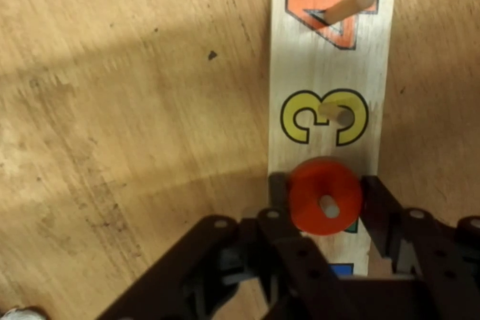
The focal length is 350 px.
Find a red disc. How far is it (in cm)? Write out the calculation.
Position in the image: (324, 176)
Endpoints: (325, 157), (325, 235)
Size in the image = 235 − 157 = 78 px
Actual size ≈ 3.7 cm
Distance = focal length × actual size ÷ size in the image = 350 × 3.7 ÷ 78 = 16.6 cm
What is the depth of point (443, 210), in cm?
19.0
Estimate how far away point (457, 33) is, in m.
0.17
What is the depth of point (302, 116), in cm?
17.0
